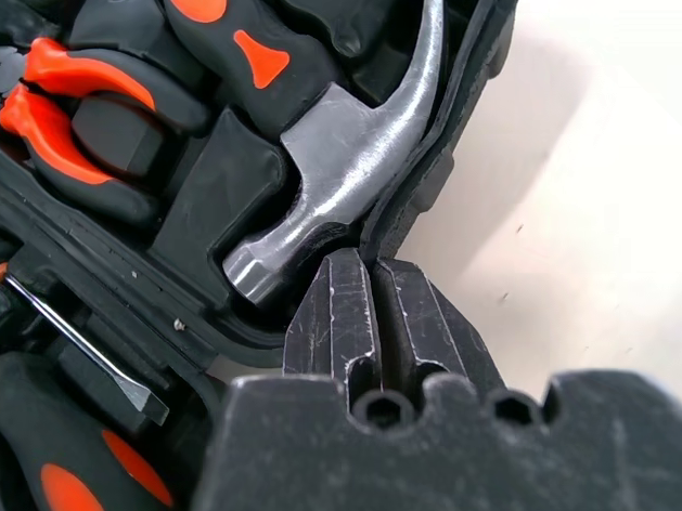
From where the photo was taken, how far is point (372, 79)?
0.121m

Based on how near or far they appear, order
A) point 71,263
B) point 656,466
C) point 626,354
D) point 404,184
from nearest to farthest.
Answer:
point 656,466
point 404,184
point 626,354
point 71,263

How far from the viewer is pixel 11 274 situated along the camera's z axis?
0.150 m

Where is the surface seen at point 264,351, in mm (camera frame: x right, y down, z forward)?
(-20, 25, 113)

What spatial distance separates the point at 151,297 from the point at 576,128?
0.153m

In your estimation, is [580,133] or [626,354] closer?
[626,354]

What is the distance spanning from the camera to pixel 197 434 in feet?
0.411

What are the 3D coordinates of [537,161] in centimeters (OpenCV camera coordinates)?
(6.8, -3.3, 14.9)

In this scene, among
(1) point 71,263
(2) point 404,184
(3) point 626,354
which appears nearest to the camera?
(2) point 404,184

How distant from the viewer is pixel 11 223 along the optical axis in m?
0.157

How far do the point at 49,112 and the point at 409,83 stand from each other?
14.1cm

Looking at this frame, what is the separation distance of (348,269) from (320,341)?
0.024 metres

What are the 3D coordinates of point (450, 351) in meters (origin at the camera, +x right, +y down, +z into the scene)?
(0.016, 0.014, 0.065)

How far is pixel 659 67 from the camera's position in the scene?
0.491 feet

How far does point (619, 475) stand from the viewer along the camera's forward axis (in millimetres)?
42

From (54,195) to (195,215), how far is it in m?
0.059

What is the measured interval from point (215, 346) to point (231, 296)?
15 mm

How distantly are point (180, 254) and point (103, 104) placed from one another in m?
0.073

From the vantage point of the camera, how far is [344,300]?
0.075 m

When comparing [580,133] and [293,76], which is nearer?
[293,76]

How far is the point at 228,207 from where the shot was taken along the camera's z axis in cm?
12.4

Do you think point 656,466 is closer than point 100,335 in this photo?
Yes

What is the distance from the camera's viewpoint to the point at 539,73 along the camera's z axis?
6.26 inches
